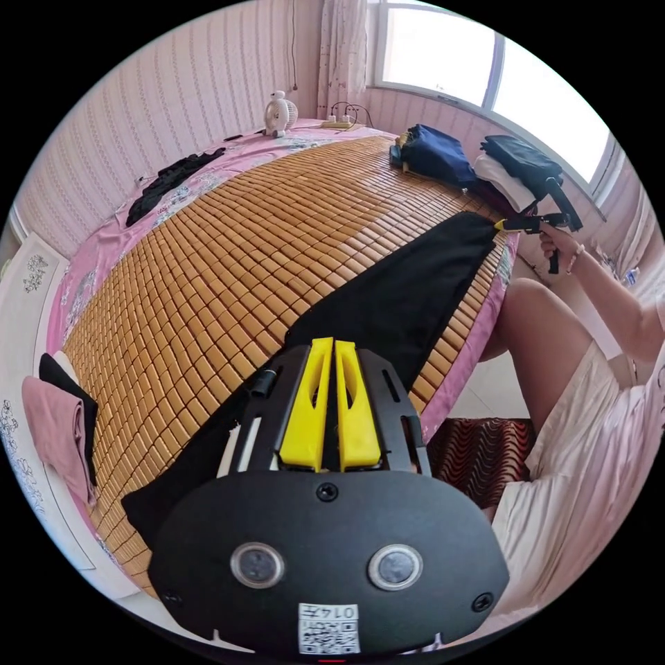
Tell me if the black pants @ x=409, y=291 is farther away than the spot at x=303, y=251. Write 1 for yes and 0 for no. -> 0
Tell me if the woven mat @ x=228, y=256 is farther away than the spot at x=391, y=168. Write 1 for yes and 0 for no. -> 0
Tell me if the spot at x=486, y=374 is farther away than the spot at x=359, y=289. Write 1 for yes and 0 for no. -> 1
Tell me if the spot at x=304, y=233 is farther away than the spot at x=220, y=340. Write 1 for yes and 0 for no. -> 1
